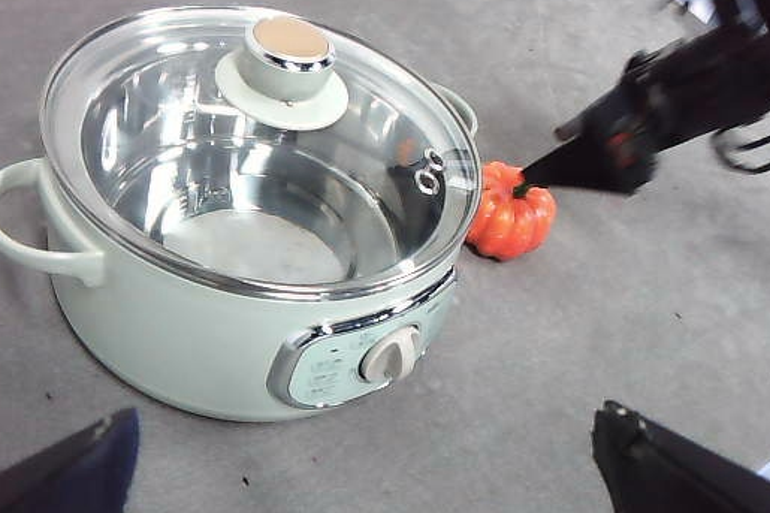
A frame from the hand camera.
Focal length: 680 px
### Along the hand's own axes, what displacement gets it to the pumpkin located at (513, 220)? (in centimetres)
You'd move 11.3 cm right, 6.4 cm down and 40.3 cm forward.

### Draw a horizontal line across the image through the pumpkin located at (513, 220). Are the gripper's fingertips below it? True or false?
True.

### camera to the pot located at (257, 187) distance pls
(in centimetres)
It's about 50.7 cm away.

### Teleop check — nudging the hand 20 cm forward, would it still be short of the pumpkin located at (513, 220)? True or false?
true

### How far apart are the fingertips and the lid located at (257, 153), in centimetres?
Estimated at 38.5 cm.

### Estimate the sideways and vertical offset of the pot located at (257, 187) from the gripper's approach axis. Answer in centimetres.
To center the pot located at (257, 187) on the tool axis, the gripper moves 8.4 cm left and 3.4 cm down.

